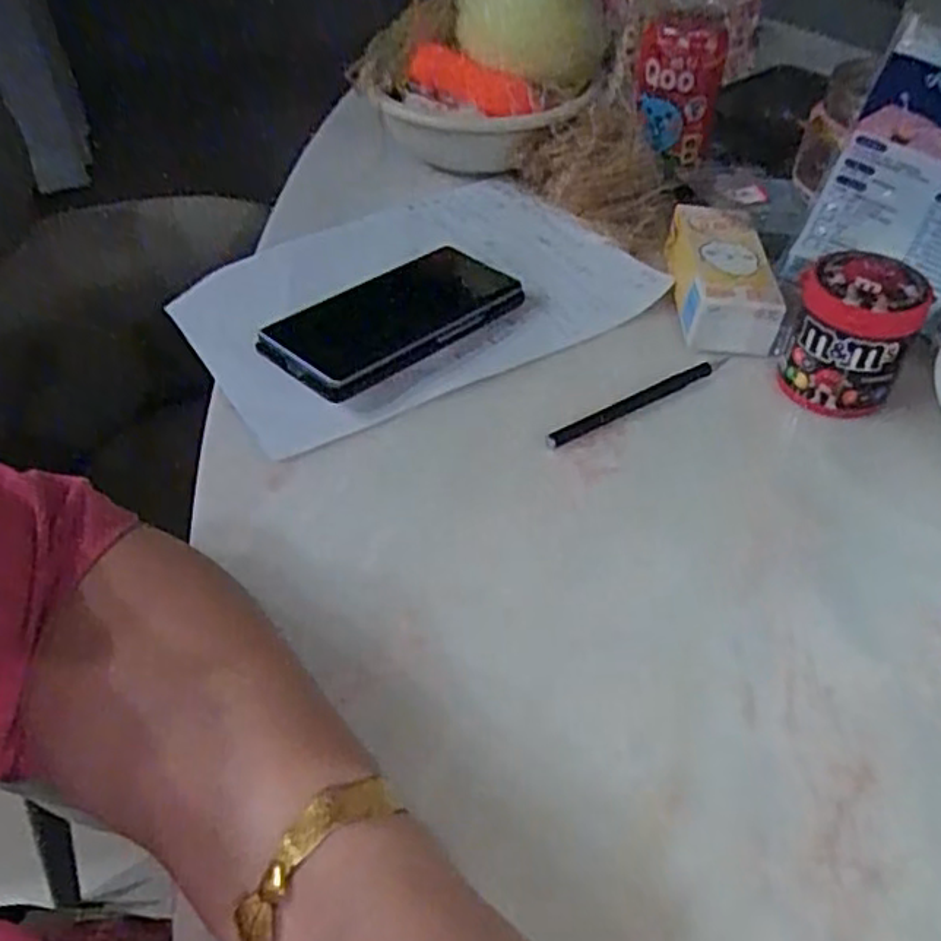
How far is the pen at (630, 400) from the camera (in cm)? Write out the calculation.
Edges: (547, 443), (714, 365)
Actual span parallel to the image plane: about 10.8 cm
Apparent span = sqrt((714 - 547)^2 + (443 - 365)^2) = 184 px
Focal length: about 840 px
Distance = focal length * actual span / apparent span = 840 * 10.8 / 184 = 49.3 cm
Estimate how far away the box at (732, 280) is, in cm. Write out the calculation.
Edges: (709, 207), (741, 355)
Actual span parallel to the image plane: about 9.8 cm
Apparent span = sqrt((741 - 709)^2 + (355 - 207)^2) = 151 px
Distance = focal length * actual span / apparent span = 840 * 9.8 / 151 = 54.5 cm
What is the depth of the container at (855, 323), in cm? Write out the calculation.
Edges: (879, 253), (825, 415)
Actual span parallel to the image plane: about 9.8 cm
Apparent span = sqrt((879 - 825)^2 + (415 - 253)^2) = 171 px
Distance = focal length * actual span / apparent span = 840 * 9.8 / 171 = 48.1 cm
